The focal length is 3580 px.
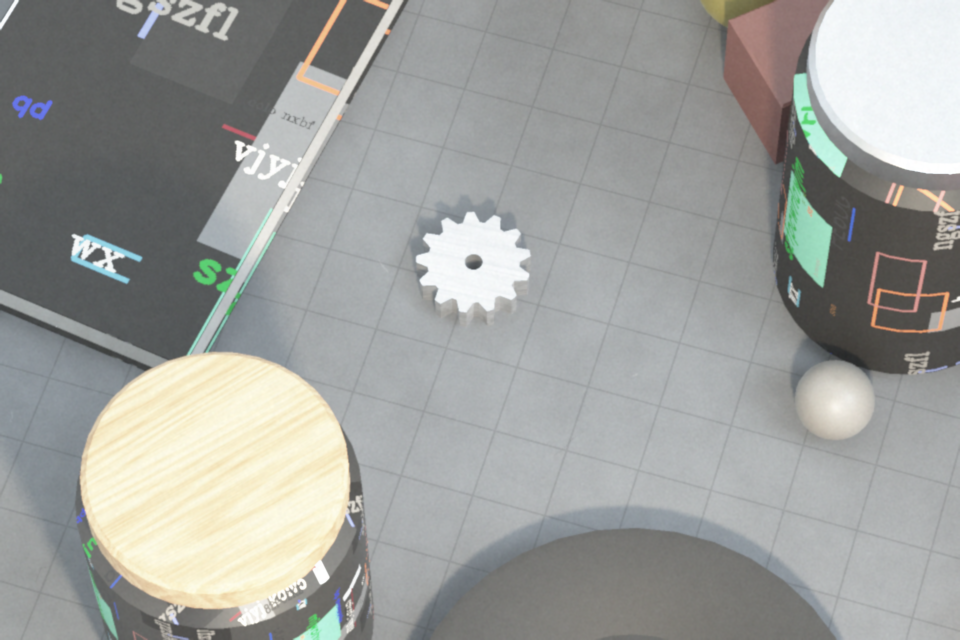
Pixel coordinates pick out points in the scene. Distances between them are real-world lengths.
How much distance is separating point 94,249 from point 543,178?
0.16 m

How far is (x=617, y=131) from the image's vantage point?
1291mm

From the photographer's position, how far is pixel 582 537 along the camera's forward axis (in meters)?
1.20

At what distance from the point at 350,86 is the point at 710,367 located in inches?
6.68

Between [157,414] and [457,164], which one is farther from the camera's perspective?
[457,164]

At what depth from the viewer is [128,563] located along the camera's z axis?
1.08m

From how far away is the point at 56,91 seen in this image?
1281 millimetres

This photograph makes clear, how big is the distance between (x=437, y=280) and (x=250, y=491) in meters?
0.18

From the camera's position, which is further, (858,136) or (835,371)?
(835,371)

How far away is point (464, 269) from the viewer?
4.110ft

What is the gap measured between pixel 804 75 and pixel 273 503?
8.89 inches

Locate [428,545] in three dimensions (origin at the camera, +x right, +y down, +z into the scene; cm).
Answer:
(-1.7, 7.6, 121.5)

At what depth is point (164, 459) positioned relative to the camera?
1.10 metres

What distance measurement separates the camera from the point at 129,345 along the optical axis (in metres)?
1.24

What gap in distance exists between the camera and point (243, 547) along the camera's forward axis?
108.2 centimetres

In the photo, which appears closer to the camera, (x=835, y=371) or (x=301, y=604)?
(x=301, y=604)

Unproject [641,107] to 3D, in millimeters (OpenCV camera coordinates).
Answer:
(58, -77, 1296)
